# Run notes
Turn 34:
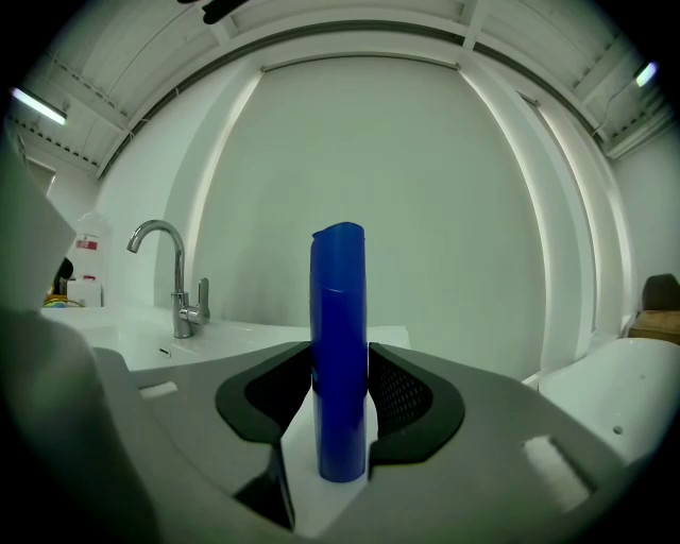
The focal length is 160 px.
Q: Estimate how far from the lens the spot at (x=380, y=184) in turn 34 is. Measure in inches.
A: Approx. 19.1 inches
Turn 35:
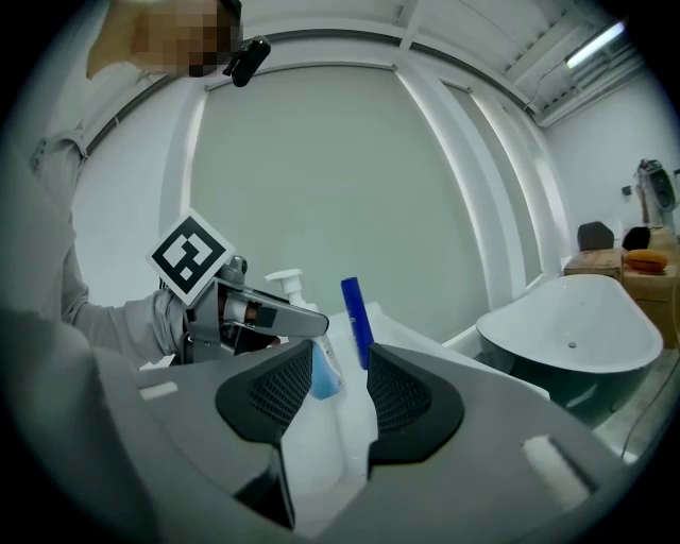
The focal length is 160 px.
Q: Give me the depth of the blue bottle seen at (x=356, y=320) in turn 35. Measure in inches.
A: Approx. 10.7 inches
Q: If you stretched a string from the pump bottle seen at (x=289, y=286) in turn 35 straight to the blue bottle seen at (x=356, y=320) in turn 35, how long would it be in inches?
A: Approx. 5.6 inches
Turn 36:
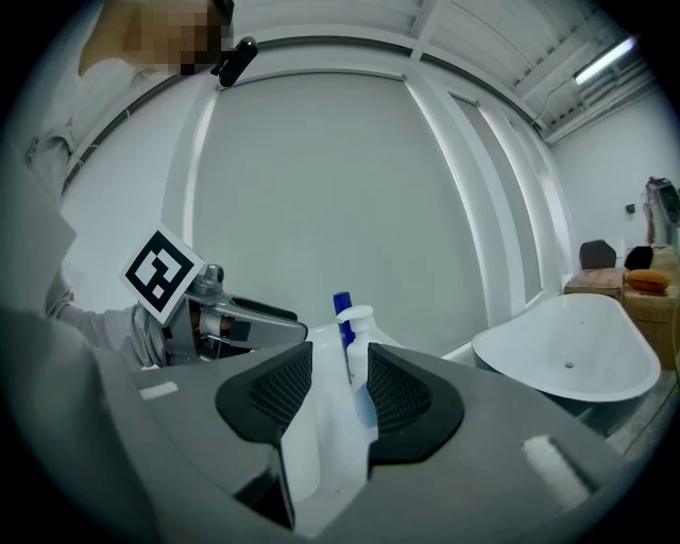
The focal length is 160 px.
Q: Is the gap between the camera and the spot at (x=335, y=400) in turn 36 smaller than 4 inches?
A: No
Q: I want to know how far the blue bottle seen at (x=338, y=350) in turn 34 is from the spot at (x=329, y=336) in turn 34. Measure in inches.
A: Approx. 0.3 inches
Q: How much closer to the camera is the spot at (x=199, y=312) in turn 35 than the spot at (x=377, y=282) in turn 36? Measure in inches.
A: 22.5 inches
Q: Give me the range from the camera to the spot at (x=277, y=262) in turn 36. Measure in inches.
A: Approx. 25.1 inches
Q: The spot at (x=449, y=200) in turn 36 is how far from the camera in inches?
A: Approx. 30.3 inches
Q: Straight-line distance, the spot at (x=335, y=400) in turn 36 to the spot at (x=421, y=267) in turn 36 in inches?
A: Approx. 25.8 inches
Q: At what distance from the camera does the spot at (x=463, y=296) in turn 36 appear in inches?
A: Approx. 28.7 inches
